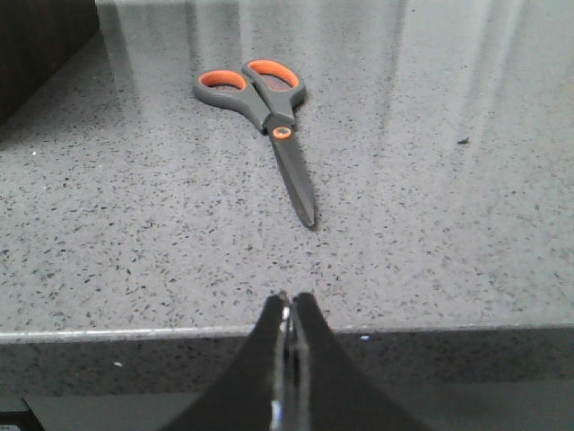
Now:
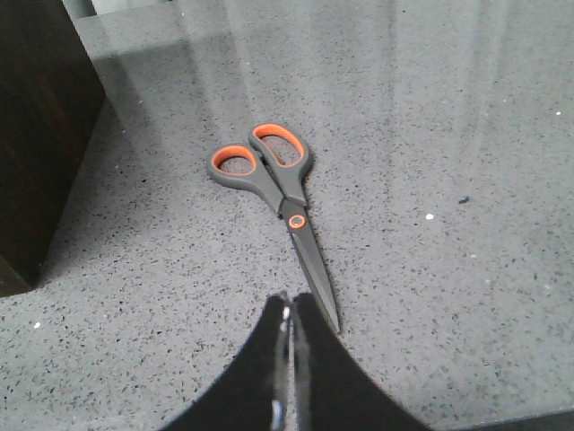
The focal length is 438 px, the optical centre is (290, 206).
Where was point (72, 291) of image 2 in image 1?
[13, 164]
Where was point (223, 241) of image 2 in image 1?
[197, 144]
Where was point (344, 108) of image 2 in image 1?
[346, 65]
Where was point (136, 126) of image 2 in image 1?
[125, 52]
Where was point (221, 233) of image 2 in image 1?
[196, 139]
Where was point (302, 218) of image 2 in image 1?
[289, 130]
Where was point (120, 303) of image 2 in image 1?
[66, 179]
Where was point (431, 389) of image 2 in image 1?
[414, 287]
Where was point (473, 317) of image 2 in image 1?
[466, 232]
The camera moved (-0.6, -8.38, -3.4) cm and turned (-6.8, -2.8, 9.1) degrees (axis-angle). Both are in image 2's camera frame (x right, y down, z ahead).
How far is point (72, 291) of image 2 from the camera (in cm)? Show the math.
Match in image 1: (13, 164)
Lens distortion: small
With the camera's turn undone = (13, 164) rotated by (6.8, 2.8, -9.1) degrees = (32, 155)
Parallax in y = 155 − 291 = -136 px
Pixels from centre = 155 − 206 = -51 px
Depth = (focal length × move down − pixels from centre × move ahead) / parallax = (438 × (-8.38) − (-51) × (-3.4)) / (-136) = (-3670.44 − 173.4) / (-136) = -3843.84 / (-136) = 28.3 cm
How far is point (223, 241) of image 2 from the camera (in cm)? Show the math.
Match in image 1: (197, 144)
Lens distortion: small
With the camera's turn undone = (197, 144) rotated by (6.8, 2.8, -9.1) degrees = (204, 105)
Parallax in y = 105 − 241 = -136 px
Pixels from centre = 105 − 206 = -101 px
Depth = (focal length × move down − pixels from centre × move ahead) / parallax = (438 × (-8.38) − (-101) × (-3.4)) / (-136) = (-3670.44 − 343.4) / (-136) = -4013.84 / (-136) = 29.5 cm
